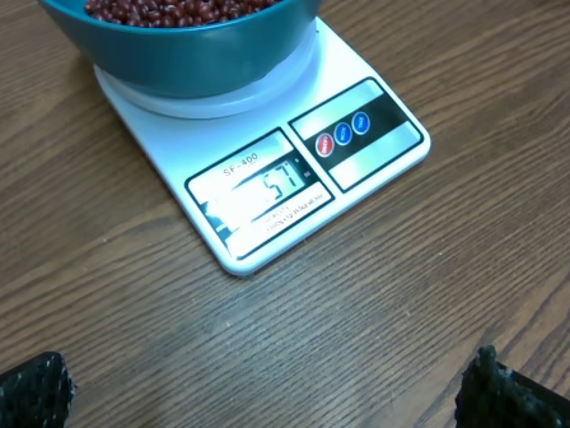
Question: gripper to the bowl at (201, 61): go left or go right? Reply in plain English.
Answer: Measured against the claw, the bowl at (201, 61) lies left.

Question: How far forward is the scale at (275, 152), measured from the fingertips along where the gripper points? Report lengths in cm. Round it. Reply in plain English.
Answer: Along where the gripper points, the separation between its tips and the scale at (275, 152) is 17 cm.

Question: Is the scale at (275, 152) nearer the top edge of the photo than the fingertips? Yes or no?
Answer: Yes.

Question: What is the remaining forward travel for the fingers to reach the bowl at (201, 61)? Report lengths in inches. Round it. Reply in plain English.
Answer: The gripper's remaining advance to be level with the bowl at (201, 61) is 5 in.

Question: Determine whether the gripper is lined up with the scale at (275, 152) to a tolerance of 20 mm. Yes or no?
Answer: Yes.

